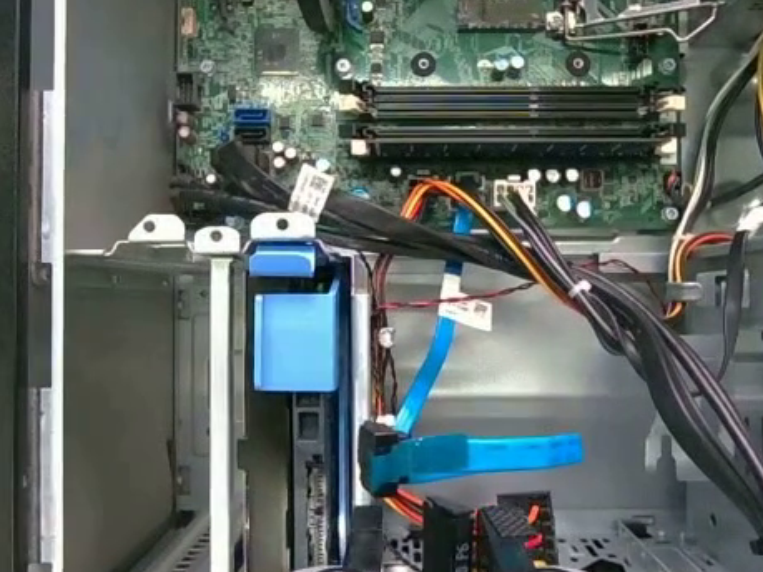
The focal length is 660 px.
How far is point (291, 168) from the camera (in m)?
0.32
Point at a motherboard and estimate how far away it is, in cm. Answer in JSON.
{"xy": [374, 35], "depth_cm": 31.7}
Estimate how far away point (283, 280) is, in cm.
18.0
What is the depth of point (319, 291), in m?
0.19
